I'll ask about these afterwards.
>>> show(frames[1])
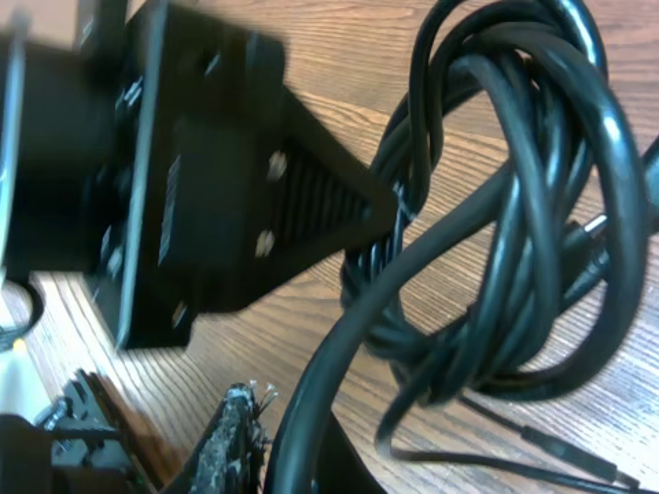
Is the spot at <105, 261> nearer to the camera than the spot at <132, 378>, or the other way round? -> the spot at <105, 261>
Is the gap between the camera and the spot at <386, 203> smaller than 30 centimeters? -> yes
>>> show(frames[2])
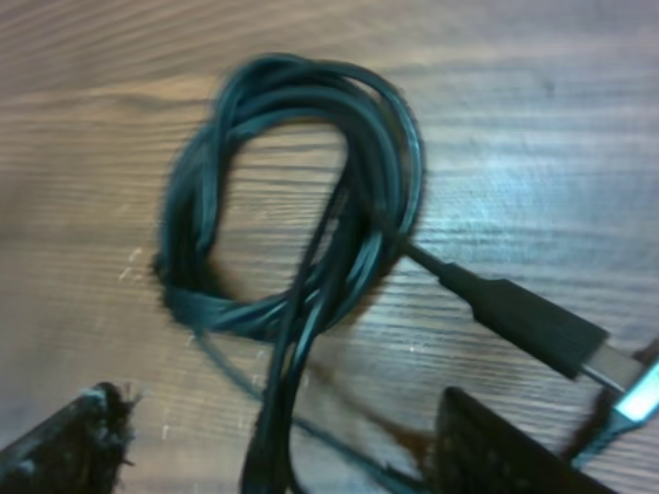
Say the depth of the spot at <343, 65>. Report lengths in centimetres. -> roughly 17.9 centimeters
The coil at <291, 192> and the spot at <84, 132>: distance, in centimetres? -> roughly 11.9 centimeters
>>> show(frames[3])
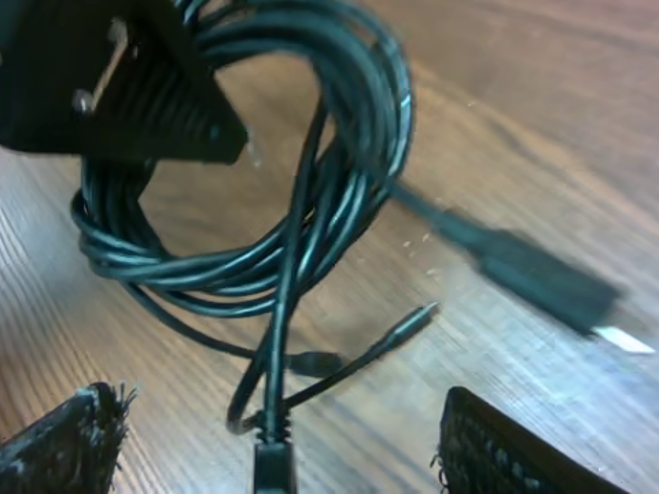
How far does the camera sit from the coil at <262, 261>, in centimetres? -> roughly 11.9 centimeters
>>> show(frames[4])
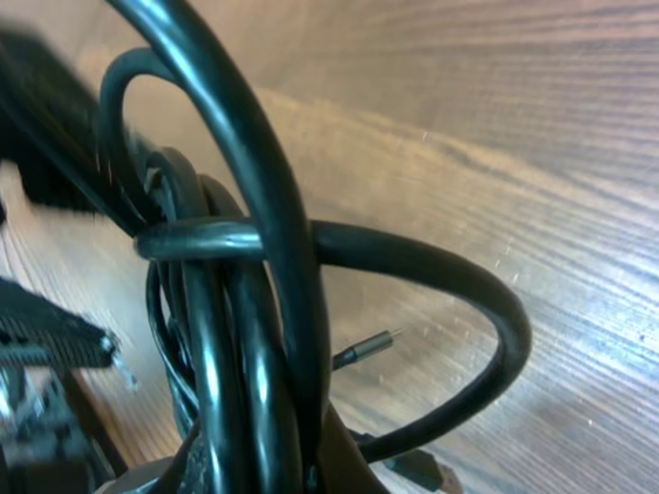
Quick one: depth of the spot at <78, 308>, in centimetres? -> roughly 50.0 centimeters
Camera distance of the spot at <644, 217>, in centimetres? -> roughly 24.1 centimeters
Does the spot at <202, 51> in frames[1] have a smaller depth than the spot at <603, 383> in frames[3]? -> yes
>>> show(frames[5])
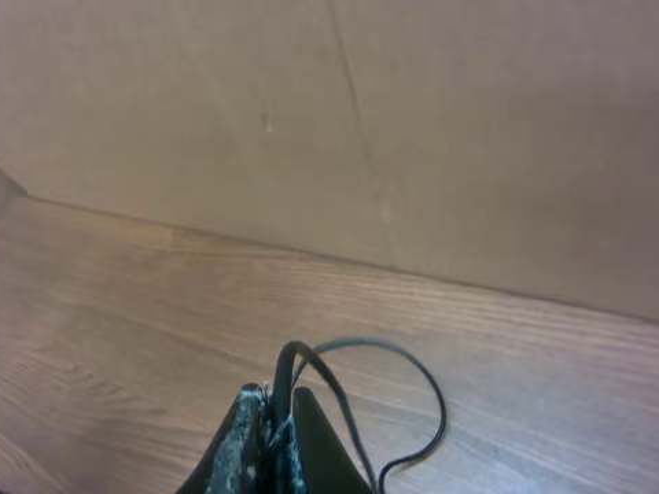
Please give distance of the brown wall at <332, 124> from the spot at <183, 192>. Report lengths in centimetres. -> roughly 30.4 centimeters
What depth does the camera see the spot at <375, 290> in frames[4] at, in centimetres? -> roughly 30.7 centimeters
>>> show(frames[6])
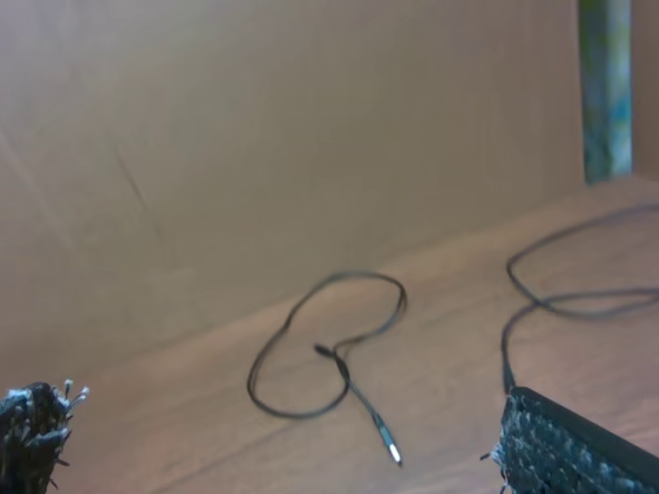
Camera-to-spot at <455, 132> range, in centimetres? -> roughly 68.9 centimeters
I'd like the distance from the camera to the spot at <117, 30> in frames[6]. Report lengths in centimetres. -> roughly 54.8 centimeters
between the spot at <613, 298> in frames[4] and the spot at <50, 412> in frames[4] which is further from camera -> the spot at <50, 412> in frames[4]
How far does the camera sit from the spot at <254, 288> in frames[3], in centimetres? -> roughly 12.2 centimeters
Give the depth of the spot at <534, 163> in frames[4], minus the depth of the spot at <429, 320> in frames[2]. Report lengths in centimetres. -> 10.8 centimeters
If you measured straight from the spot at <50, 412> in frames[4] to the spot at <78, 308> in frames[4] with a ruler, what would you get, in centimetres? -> roughly 12.1 centimeters
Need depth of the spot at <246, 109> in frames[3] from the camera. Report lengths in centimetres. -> roughly 31.3 centimeters
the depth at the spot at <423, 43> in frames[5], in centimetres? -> roughly 30.4 centimeters
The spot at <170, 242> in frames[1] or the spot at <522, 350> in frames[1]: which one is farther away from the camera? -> the spot at <522, 350> in frames[1]
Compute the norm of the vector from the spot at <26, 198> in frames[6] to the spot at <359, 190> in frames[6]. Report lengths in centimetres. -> roughly 49.6 centimeters
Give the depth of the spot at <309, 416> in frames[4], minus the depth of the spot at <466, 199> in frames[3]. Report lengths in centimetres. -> -18.3 centimeters
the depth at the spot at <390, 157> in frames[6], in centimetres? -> roughly 68.7 centimeters
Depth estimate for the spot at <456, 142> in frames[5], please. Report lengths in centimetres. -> roughly 36.4 centimeters
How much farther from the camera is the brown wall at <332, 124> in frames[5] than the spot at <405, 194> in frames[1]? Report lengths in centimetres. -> 23.2 centimeters
